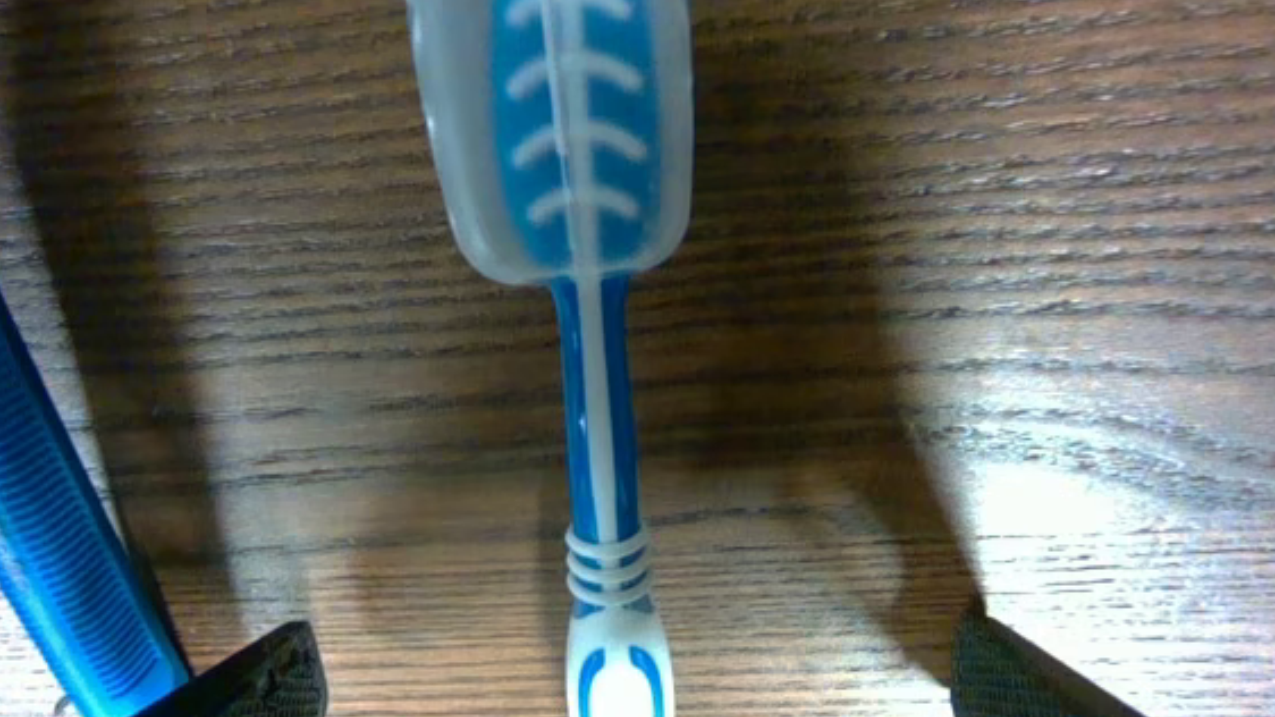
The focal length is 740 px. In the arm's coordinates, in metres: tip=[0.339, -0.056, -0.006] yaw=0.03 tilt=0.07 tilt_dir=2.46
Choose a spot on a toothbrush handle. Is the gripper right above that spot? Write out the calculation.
Toothbrush handle: pixel (597, 445)
Going straight down, the gripper lands at: (615, 664)
Gap right in the image: about -0.001 m
Gap up in the image: about 0.038 m
Image right, in the arm's axes = (cos(yaw), sin(yaw)) = (cos(0.03), sin(0.03)) = (1.000, 0.030)
Image up, in the arm's axes = (-sin(yaw), cos(yaw)) = (-0.030, 1.000)
Move = gap right * image right + gap up * image up = -0.001 * (1.000, 0.030) + 0.038 * (-0.030, 1.000) = (-0.002, 0.038) m
Target = tip + move = (0.339, -0.056) + (-0.002, 0.038) = (0.337, -0.018) m
Distance to move = sqrt((-0.002)^2 + 0.038^2) = 0.038 m
Lined up (within 0.02 m)? 0.038 >= 0.02, so no
